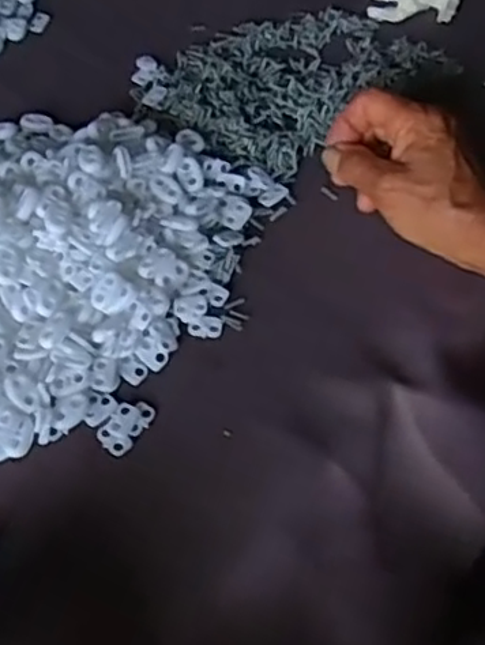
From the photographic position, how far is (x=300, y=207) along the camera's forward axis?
1.692 ft

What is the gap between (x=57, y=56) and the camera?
59.2 cm

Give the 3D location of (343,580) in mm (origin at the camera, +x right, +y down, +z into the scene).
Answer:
(50, 128, 435)

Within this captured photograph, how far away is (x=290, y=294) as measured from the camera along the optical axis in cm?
48.0

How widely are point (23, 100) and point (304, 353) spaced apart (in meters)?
0.275

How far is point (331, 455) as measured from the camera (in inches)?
16.92

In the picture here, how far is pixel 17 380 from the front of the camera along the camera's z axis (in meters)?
0.430

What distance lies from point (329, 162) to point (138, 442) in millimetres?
203

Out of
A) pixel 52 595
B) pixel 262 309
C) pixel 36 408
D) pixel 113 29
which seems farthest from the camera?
pixel 113 29

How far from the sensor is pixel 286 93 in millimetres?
563

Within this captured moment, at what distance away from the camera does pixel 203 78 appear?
568mm

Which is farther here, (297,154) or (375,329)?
(297,154)

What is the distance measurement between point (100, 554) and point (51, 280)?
0.148 metres

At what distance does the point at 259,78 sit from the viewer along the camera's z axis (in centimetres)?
57.2

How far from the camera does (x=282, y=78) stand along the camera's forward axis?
0.572m

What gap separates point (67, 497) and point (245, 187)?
217mm

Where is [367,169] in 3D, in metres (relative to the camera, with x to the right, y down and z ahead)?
(0.070, -0.086, 0.476)

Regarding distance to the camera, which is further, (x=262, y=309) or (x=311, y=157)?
(x=311, y=157)

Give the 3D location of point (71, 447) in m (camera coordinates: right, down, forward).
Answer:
(-0.087, 0.063, 0.428)

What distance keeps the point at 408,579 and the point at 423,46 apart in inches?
13.78

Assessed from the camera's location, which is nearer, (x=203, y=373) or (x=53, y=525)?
(x=53, y=525)

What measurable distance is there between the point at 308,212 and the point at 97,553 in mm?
236

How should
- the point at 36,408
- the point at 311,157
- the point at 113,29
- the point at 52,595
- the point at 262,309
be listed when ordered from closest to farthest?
the point at 52,595 < the point at 36,408 < the point at 262,309 < the point at 311,157 < the point at 113,29
